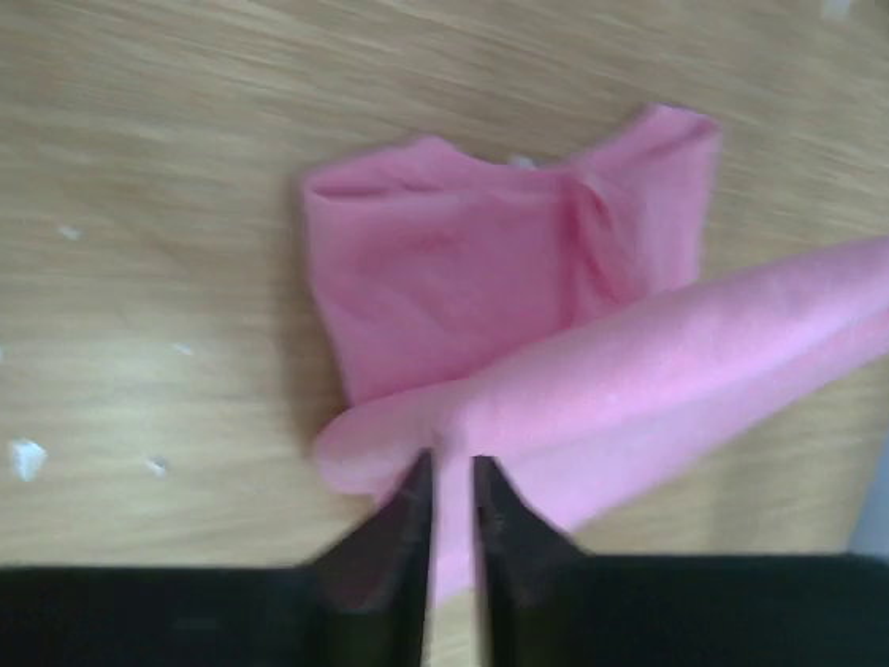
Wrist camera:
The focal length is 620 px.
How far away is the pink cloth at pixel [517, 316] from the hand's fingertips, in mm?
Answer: 205
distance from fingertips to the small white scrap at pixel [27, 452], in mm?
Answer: 192
